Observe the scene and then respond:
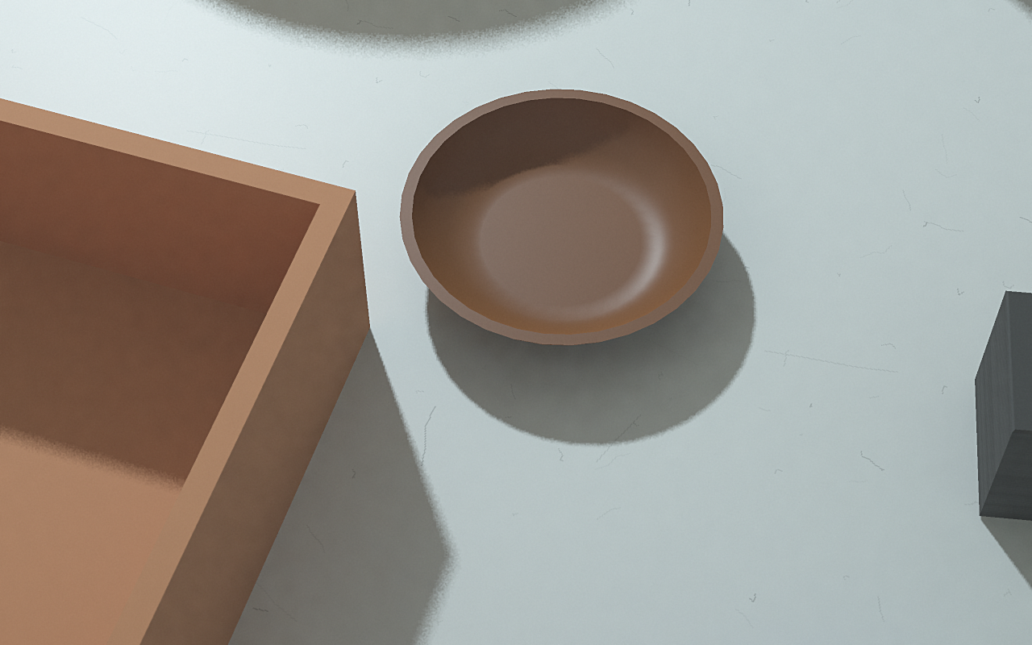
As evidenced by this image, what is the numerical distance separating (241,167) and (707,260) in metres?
0.114

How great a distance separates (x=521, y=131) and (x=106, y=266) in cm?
11.0

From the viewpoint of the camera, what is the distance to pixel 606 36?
540mm

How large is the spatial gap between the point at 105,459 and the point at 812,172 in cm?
19.4

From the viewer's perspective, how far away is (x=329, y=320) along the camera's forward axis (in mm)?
448

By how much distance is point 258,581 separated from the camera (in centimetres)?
44.6

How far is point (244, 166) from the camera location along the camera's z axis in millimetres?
445

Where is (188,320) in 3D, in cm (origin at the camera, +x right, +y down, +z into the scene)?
(-8.0, 0.0, 48.3)

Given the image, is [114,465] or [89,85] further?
[89,85]

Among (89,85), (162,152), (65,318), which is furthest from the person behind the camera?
(89,85)

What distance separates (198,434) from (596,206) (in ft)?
0.381

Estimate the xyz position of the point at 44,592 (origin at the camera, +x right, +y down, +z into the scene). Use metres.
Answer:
(-0.105, 0.060, 0.441)

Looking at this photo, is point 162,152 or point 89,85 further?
point 89,85

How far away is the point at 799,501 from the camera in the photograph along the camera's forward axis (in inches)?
18.02

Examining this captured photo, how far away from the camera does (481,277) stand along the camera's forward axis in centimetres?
48.9

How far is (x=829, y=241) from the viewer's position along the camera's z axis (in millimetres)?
500

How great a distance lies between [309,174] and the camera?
20.19 inches

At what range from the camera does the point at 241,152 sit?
20.36 inches

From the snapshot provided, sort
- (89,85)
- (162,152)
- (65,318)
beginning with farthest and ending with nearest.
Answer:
1. (89,85)
2. (65,318)
3. (162,152)

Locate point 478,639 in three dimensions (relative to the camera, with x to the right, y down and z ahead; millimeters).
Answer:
(-8, 70, 438)

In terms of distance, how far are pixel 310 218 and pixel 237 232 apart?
23mm

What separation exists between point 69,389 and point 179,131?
8.4cm
